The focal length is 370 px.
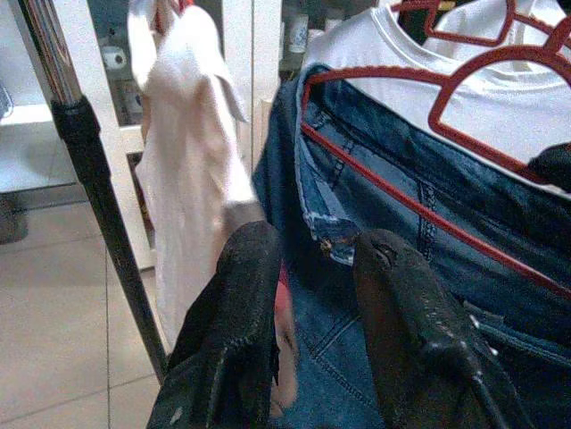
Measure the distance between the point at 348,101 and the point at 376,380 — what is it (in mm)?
203

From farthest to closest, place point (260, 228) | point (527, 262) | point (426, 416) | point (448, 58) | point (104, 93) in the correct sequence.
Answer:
point (104, 93) > point (448, 58) > point (527, 262) > point (260, 228) > point (426, 416)

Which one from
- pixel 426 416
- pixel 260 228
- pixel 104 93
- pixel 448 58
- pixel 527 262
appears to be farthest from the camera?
pixel 104 93

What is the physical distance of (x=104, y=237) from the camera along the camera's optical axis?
1.292 feet

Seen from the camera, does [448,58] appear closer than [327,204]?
No

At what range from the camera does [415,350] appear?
2.36 inches

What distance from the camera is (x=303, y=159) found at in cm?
25.4

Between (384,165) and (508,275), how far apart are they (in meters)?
0.103

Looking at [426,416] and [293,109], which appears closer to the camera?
[426,416]

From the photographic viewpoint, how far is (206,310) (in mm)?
70

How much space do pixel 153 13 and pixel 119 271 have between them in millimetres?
278

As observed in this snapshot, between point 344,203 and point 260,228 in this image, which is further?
point 344,203

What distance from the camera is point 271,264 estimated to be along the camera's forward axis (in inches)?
3.19

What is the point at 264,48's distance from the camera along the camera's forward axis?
809 mm

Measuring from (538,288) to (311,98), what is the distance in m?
0.192

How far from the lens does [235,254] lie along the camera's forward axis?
80 millimetres

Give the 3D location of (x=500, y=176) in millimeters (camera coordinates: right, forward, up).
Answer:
(127, 215, 23)

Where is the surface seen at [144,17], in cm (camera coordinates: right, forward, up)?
(-11.6, 29.0, 16.0)

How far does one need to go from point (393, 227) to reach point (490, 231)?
2.31 inches

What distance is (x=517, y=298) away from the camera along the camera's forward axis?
0.224 metres

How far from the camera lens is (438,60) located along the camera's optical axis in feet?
1.265

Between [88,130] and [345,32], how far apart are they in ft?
0.975

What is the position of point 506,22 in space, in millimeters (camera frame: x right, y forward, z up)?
(210, 345, 186)
